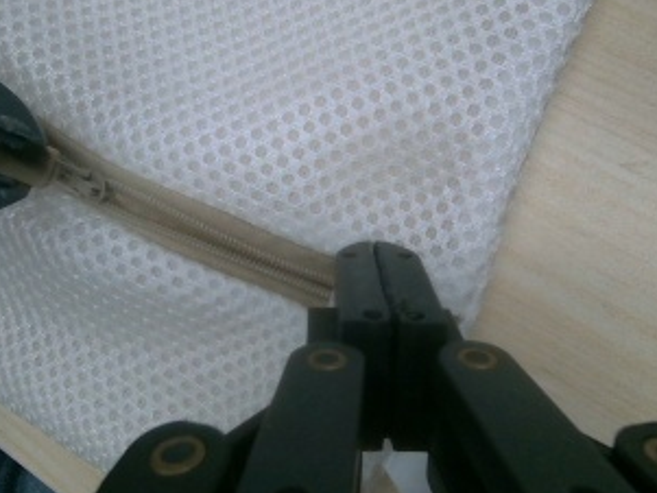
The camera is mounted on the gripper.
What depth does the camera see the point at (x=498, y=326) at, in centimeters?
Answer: approximately 11 cm
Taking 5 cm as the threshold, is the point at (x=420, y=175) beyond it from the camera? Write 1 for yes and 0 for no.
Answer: 1
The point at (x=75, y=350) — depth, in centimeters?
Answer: approximately 13 cm
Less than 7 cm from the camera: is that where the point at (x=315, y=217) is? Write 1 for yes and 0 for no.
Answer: 0
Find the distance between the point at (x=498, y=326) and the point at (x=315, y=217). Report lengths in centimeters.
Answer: approximately 5 cm
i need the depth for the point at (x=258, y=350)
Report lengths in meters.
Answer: approximately 0.10 m
